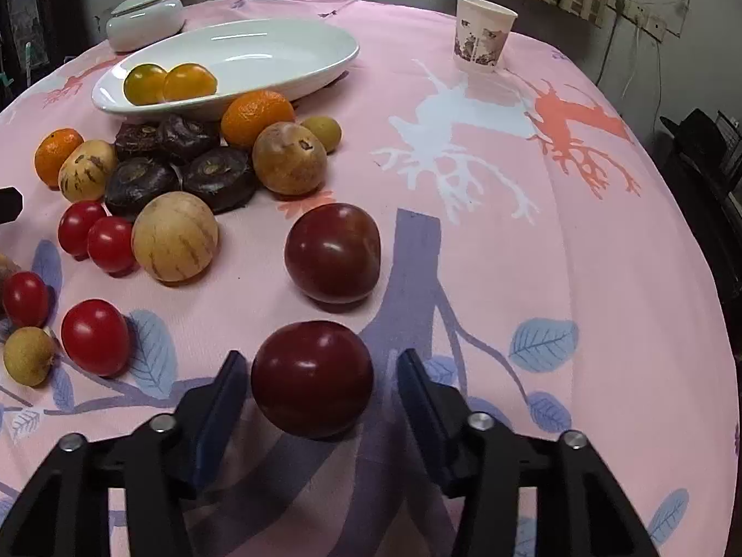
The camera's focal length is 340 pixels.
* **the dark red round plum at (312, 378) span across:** 4 centimeters
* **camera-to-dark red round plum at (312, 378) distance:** 9 centimeters
